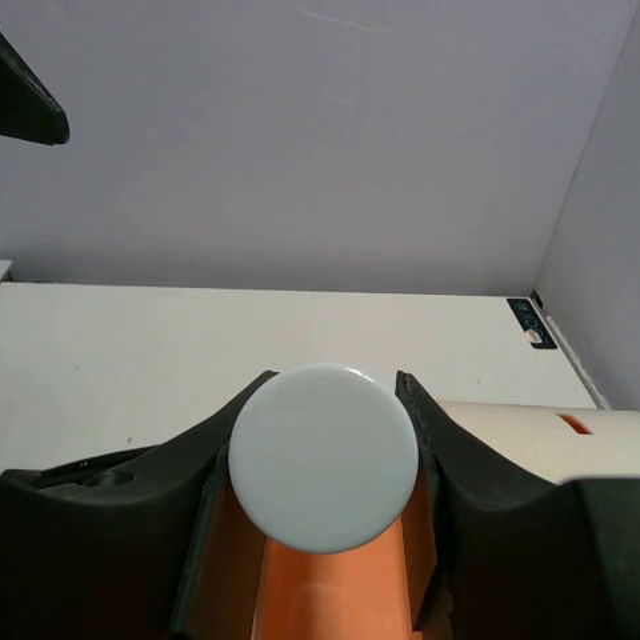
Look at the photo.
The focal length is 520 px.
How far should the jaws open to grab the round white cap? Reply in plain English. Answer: Around 3.0cm across.
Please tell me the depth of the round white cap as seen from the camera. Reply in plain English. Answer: Roughly 8.2cm from the viewpoint.
